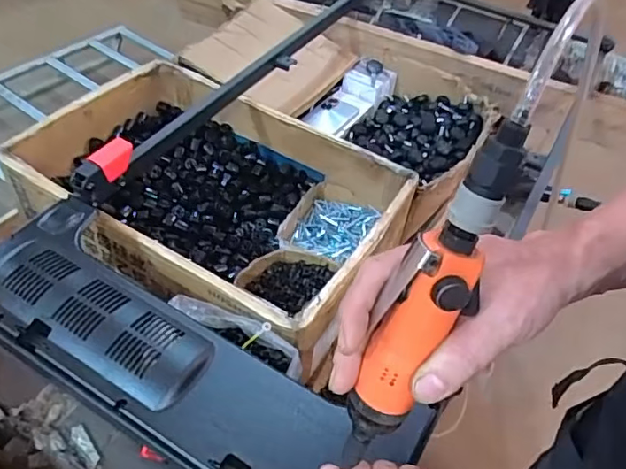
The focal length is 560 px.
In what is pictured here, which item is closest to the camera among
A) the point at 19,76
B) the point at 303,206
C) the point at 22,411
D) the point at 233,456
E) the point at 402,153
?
the point at 233,456

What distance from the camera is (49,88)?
2.415 meters

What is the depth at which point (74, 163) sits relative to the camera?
3.013ft

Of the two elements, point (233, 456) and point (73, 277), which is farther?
point (73, 277)

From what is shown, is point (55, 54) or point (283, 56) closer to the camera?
point (283, 56)

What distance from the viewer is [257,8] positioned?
1.201m

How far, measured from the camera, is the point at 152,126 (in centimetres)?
98.0

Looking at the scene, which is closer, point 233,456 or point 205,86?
point 233,456

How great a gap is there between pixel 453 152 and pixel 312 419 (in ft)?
2.080

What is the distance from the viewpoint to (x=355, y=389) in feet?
1.143

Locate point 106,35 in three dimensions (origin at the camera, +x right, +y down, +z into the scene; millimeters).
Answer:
(-972, -937, 2613)

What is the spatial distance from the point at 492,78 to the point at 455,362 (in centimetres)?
89.0

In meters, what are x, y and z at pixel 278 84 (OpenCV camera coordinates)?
(-0.066, -0.288, 1.066)

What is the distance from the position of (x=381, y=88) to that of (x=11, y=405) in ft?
2.814

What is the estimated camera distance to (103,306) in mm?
546

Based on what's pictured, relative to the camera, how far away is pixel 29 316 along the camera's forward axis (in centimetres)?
53.6

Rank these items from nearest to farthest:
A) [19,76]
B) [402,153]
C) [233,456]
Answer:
[233,456], [402,153], [19,76]

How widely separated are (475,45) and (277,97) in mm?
413

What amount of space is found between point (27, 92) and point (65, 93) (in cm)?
16.4

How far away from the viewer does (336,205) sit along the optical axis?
92.6 cm

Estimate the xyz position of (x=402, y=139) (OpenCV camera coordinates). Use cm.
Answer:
(16.6, -17.7, 103.6)

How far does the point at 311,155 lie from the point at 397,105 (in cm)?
29.9

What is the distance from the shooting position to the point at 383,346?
1.074 feet
